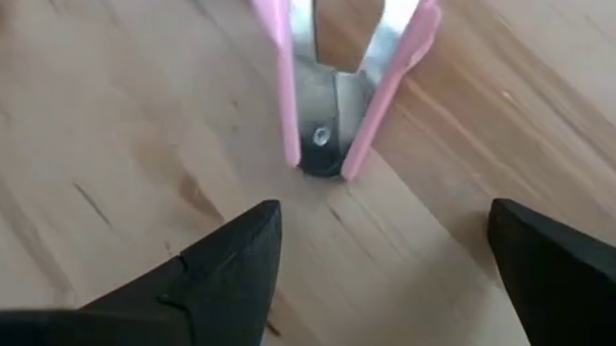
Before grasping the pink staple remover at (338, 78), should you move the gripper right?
no
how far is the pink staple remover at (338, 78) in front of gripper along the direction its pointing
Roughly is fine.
about 2 cm
